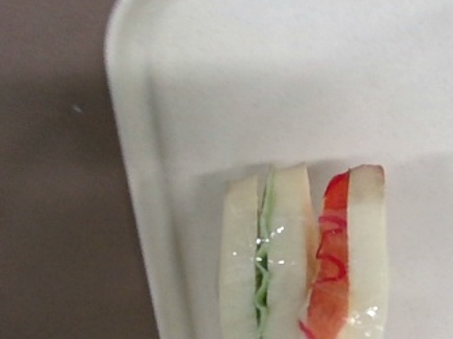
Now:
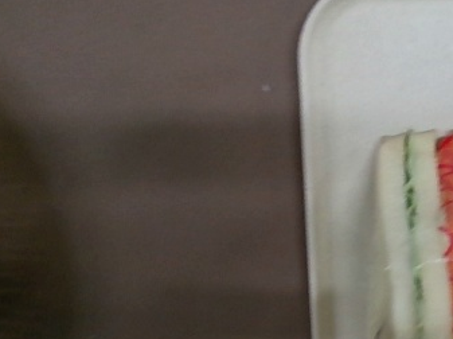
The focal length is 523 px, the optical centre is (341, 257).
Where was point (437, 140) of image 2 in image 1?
[304, 169]
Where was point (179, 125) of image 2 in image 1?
out of view
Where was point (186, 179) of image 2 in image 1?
out of view
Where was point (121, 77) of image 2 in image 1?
out of view
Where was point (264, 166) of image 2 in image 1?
[86, 206]
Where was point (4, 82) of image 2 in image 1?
out of view
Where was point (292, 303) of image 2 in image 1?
out of view
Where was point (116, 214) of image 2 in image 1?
out of view
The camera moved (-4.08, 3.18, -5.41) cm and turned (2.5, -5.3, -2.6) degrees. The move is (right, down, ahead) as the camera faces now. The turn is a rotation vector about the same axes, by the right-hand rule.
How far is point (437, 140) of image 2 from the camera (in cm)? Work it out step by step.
Same point in image 1: (304, 169)
Lens distortion: small
Corrected for the turn = (304, 169) rotated by (-2.5, 5.3, 2.6) degrees = (356, 192)
Shift in x = 356 - 437 = -81 px
Pixels from centre = 356 - 341 = 15 px
Depth = (focal length * move right - pixels from centre * move ahead) / shift = (523 * (-4.08) - 15 * (-5.41)) / (-81) = (-2133.84 - (-81.15)) / (-81) = -2052.69 / (-81) = 25.3 cm
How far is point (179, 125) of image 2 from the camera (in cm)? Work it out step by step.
Same point in image 1: out of view, so can't triangulate
Estimated depth ≈ 26.3 cm
